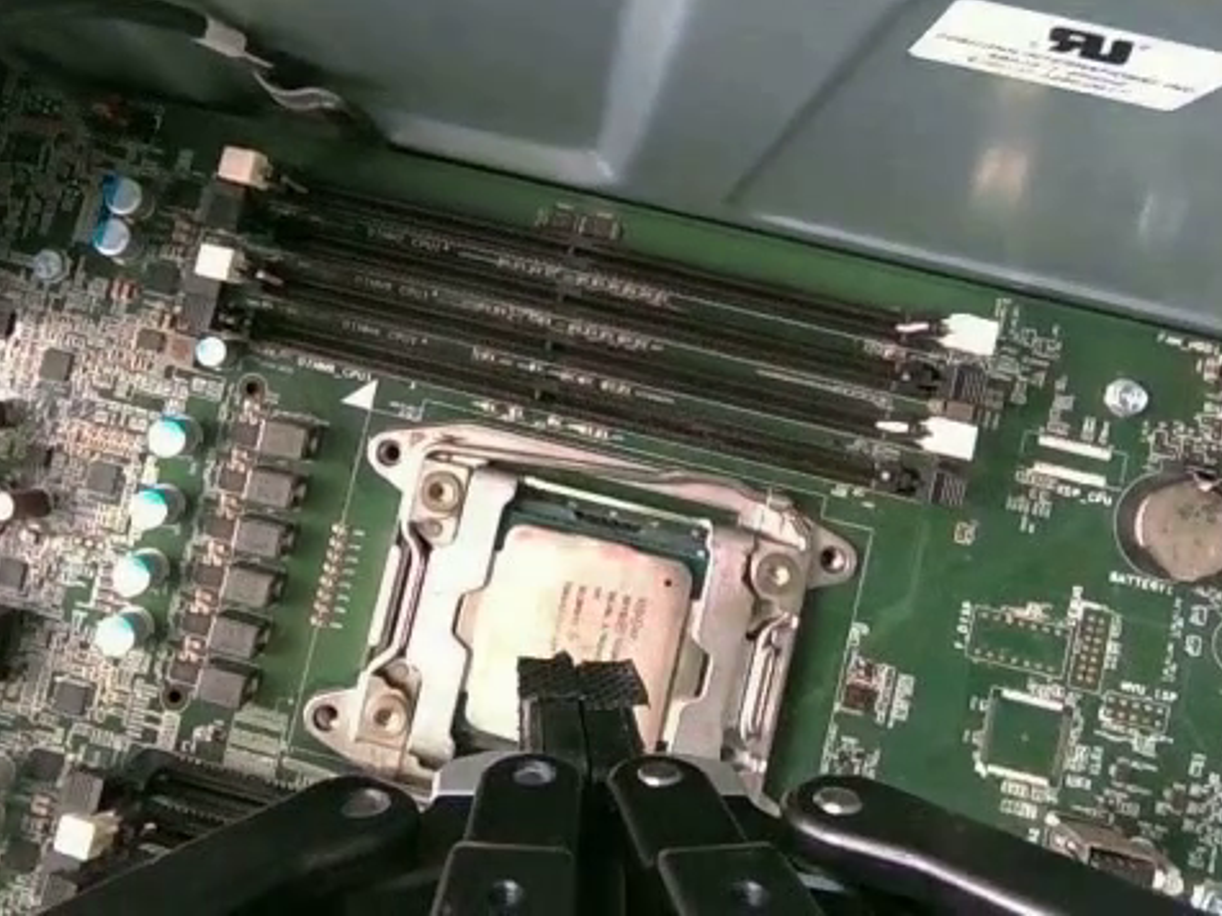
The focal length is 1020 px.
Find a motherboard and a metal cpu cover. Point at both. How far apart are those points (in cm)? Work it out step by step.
Motherboard: at (340, 425), depth: about 21.5 cm
Metal cpu cover: at (466, 580), depth: about 20.4 cm
Gap in the image plane: about 4.0 cm
Depth gap = 21.5 - 20.4 = 1.1 cm
Distance = sqrt(gap in the image plane^2 + depth gap^2) = sqrt(4.0^2 + 1.1^2) = 4.1 cm
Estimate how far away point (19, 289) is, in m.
0.221
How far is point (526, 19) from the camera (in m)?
0.143
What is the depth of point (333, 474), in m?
0.214
